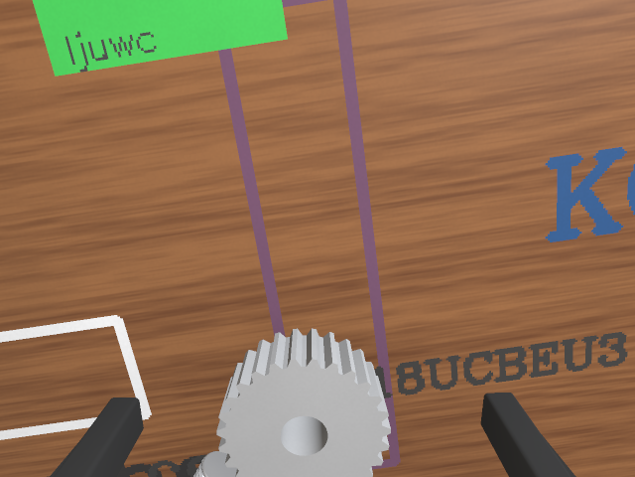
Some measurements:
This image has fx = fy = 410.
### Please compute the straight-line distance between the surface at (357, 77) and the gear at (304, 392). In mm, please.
79

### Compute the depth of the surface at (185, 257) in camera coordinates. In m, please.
0.110

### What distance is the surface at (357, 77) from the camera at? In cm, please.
9.9

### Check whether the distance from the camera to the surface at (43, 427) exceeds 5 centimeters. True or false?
True

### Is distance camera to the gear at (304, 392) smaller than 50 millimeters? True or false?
False

